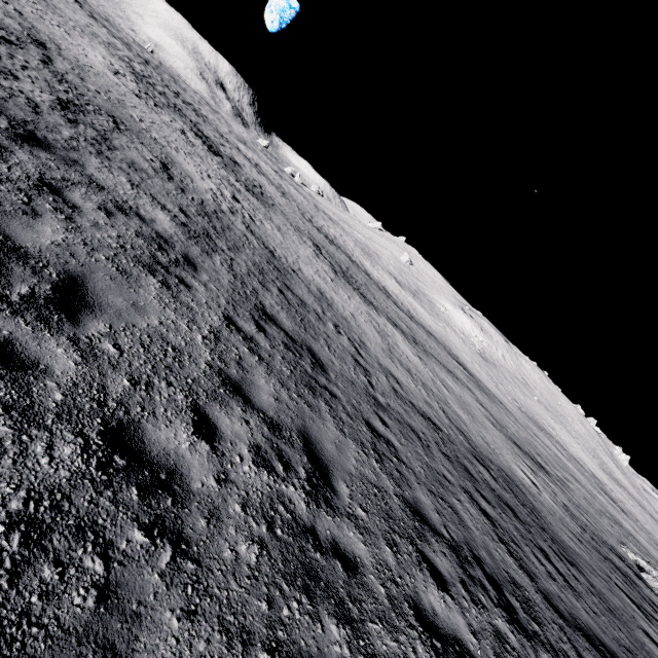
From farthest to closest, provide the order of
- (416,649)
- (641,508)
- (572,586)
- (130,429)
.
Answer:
(641,508)
(572,586)
(416,649)
(130,429)

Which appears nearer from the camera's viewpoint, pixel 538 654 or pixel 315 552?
pixel 315 552

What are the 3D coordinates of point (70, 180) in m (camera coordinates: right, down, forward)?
(-5.55, -3.19, 7.06)

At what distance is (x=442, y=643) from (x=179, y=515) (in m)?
3.54

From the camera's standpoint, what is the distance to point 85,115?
11.5 m

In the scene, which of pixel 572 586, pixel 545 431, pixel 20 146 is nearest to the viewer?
pixel 20 146

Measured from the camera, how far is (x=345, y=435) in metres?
6.61

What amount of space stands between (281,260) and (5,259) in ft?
39.3

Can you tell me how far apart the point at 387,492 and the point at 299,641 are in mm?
3426

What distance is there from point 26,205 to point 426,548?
842 centimetres

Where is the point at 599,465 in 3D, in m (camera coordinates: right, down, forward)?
(45.60, 22.93, 55.38)

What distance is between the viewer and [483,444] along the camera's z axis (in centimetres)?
1612

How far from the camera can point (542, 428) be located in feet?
154

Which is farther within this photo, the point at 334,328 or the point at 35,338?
the point at 334,328

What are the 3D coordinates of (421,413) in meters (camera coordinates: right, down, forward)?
(3.49, 3.21, 12.47)

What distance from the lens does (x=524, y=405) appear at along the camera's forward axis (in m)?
50.8

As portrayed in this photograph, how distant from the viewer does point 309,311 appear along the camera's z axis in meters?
12.6

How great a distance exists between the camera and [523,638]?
17.1ft

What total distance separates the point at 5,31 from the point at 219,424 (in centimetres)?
1835

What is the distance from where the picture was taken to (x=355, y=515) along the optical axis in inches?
187

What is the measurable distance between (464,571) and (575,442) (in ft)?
211

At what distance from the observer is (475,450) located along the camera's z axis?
549 inches
